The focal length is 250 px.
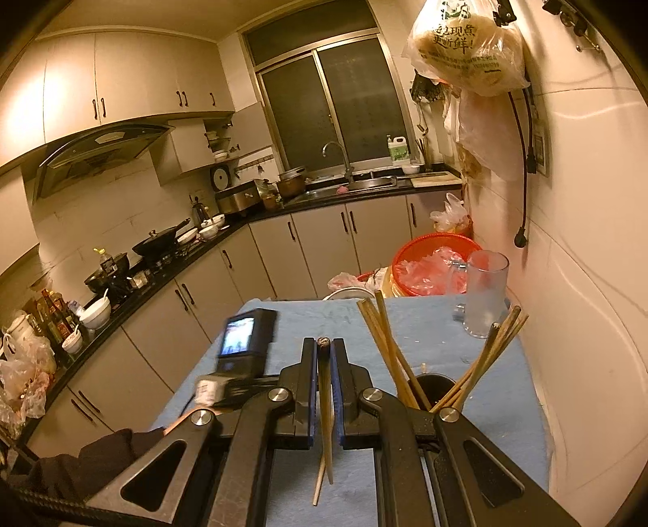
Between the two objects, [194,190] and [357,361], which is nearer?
[357,361]

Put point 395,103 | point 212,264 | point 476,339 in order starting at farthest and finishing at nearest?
point 395,103
point 212,264
point 476,339

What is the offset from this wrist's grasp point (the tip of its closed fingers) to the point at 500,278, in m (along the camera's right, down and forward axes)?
(0.293, -0.039, 0.198)

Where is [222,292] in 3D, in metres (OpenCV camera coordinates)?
(-0.587, 0.076, 1.418)

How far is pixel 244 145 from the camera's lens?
6.199ft

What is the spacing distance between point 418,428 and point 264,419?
1.81 inches

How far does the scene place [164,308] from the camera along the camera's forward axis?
40.39 inches

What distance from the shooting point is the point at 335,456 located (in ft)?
0.936

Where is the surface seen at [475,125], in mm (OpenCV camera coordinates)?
(362, -359, 411)

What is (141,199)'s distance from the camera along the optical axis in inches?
52.93

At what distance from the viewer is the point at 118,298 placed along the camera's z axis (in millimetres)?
865

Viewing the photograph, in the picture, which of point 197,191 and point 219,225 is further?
point 197,191

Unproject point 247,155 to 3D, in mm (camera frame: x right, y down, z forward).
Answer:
(-642, -1102, 1947)

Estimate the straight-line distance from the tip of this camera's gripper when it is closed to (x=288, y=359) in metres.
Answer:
0.384

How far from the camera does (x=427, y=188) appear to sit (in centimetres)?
118.5

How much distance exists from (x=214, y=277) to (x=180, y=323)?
361 mm

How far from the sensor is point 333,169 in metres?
1.931

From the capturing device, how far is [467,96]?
1.237 ft

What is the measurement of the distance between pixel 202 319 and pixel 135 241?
76.6 centimetres

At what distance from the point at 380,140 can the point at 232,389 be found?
198.4cm

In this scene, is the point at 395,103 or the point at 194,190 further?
the point at 194,190

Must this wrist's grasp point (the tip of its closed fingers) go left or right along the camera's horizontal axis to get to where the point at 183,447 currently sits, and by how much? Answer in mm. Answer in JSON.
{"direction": "left", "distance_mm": 39}

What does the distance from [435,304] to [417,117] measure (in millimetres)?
1568

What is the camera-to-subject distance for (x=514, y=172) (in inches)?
15.72

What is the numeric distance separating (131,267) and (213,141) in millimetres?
1214

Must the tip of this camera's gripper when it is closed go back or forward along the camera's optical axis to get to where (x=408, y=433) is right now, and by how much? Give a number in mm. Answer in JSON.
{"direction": "back", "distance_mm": 74}

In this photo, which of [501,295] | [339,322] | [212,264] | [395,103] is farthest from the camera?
[395,103]
